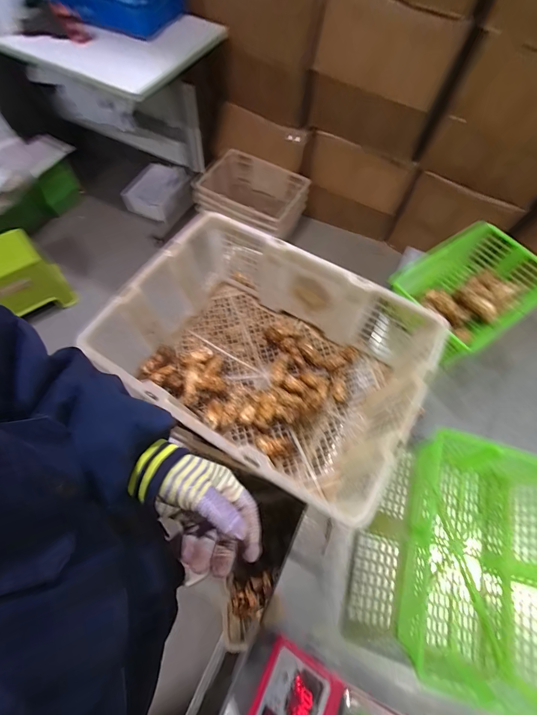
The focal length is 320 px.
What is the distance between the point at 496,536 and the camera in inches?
22.67

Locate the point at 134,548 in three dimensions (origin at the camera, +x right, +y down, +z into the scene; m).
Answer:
(-0.186, 0.265, 0.443)

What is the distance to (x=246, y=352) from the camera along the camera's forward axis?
0.676 metres

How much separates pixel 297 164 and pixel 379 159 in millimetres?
507

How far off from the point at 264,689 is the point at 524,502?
1.705ft

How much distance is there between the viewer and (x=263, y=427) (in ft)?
1.865

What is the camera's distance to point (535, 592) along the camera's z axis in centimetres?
51.2

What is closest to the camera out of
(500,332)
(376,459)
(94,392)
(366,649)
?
(94,392)

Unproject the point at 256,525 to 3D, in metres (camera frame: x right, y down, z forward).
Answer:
(-0.012, 0.169, 0.321)

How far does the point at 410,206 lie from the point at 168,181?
4.906 ft

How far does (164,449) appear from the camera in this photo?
1.021 feet

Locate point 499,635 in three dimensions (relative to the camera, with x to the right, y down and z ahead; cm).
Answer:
(37.4, 45.1, 51.8)

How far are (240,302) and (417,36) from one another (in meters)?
1.344

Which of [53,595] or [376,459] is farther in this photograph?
[376,459]

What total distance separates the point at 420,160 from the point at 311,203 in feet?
2.015

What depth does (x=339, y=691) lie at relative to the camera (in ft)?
1.359

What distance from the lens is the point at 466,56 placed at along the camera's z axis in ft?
3.626

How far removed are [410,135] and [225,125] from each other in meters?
0.967

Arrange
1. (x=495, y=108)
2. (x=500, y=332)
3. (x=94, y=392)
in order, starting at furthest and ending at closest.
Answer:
1. (x=495, y=108)
2. (x=500, y=332)
3. (x=94, y=392)

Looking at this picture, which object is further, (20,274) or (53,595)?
(20,274)

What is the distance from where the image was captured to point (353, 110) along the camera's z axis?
1.502 meters

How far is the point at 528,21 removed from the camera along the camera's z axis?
3.163 ft

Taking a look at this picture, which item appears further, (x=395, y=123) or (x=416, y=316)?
(x=395, y=123)
